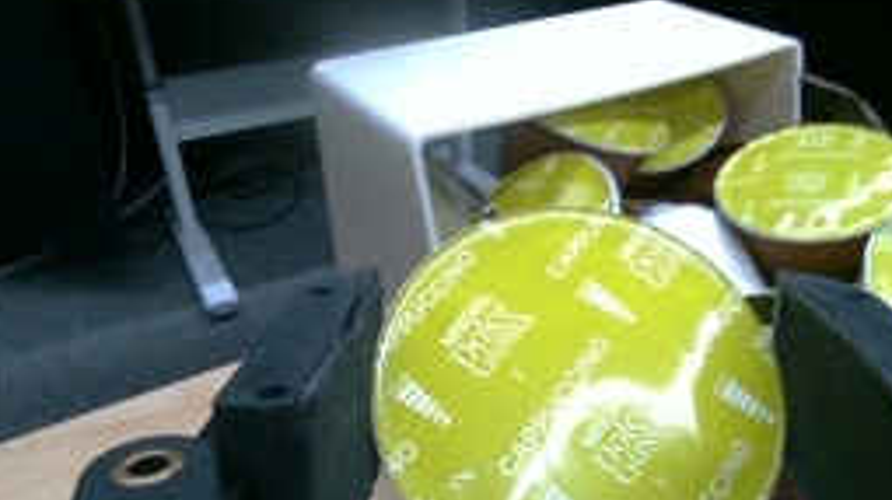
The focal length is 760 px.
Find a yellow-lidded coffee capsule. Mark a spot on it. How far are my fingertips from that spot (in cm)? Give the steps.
Where the fingertips would meet: at (568, 334), depth ≈ 11.4 cm
Yellow-lidded coffee capsule: at (582, 431), depth ≈ 8.1 cm
Forward = object depth - fingertip depth = 8.1 - 11.4 = -3.3 cm
Right of the fingertips ≈ -0.1 cm
Down from the fingertips ≈ 0.8 cm
Total distance = sqrt(forward^2 + right^2 + down^2) = sqrt((-3.3)^2 + (-0.1)^2 + 0.8^2) = 3.4 cm
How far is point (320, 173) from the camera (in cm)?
209.7
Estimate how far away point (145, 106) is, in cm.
173.2
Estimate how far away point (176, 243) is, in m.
1.785
